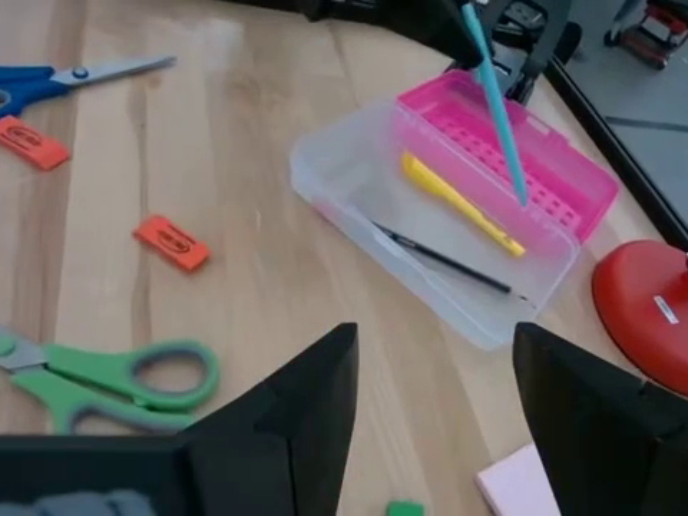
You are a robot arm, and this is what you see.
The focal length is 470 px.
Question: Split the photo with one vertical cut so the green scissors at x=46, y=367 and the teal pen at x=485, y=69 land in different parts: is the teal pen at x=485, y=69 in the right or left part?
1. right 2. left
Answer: 1

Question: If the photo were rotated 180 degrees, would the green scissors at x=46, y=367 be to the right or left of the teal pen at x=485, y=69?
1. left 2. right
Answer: 2

